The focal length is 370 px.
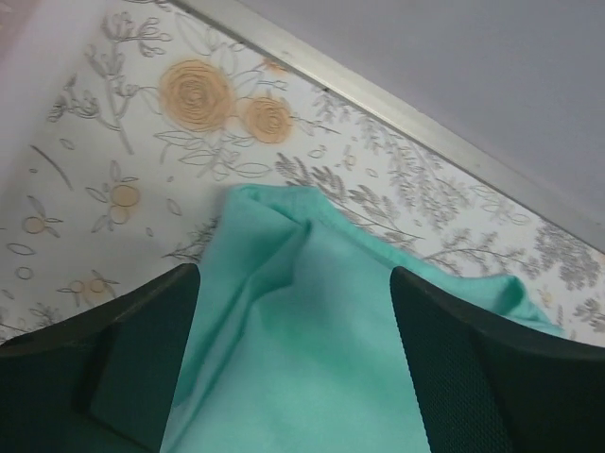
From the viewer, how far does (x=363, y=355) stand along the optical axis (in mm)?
201

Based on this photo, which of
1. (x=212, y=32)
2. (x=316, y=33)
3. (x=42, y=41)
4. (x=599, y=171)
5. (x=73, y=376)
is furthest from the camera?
(x=599, y=171)

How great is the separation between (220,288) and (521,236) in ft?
0.76

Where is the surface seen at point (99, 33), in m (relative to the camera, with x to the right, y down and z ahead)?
(-0.098, -0.099, 0.184)

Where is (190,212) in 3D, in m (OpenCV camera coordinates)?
(-0.056, -0.009, 0.198)

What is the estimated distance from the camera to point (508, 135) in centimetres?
25.5

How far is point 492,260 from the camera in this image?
0.27m

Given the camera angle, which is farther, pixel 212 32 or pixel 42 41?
pixel 212 32

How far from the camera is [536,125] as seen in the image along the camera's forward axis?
0.23m

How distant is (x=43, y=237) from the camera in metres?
0.17

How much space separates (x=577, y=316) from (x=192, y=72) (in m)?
0.34

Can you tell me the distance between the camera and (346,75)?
0.802ft

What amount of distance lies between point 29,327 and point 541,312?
339 mm

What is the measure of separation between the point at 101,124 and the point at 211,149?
5.5 cm

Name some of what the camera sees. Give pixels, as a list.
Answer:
- mint cloth [312,359]

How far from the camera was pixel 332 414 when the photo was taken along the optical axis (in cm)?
19.8

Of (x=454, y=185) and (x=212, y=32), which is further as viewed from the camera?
(x=454, y=185)

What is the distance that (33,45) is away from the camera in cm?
16.9
